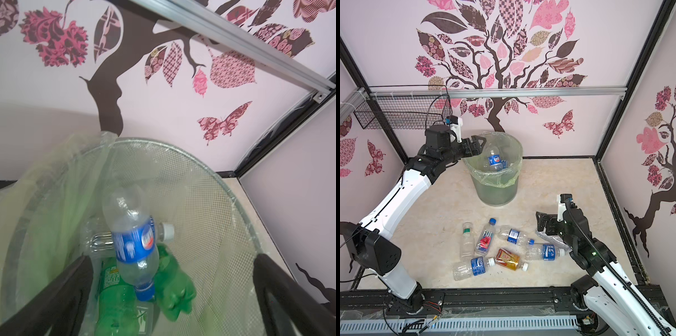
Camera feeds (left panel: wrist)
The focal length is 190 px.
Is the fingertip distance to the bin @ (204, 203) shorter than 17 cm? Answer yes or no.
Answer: No
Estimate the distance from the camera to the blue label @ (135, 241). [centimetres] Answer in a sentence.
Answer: It's about 22.3 cm away.
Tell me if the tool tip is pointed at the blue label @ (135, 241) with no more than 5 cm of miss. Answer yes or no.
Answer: No
